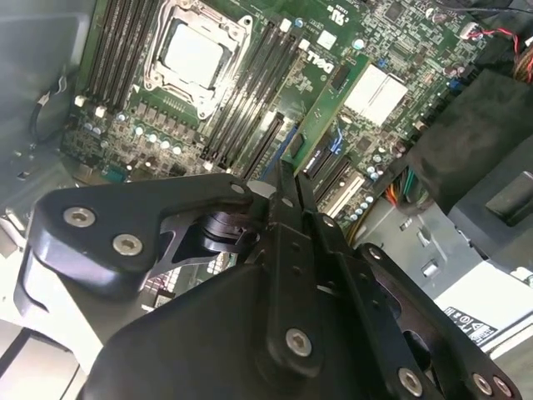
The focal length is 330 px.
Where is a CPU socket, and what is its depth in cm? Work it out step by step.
Position in the image: (198, 47)
Endpoints: (150, 46), (236, 70)
Size in pixels = sqrt((236 - 150)^2 + (70 - 46)^2) = 89 px
True size: about 7.9 cm
Depth = focal length * true size / size in pixels = 330 * 7.9 / 89 = 29.3 cm
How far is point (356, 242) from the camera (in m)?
0.37
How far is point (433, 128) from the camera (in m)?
0.29
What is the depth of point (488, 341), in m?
0.26
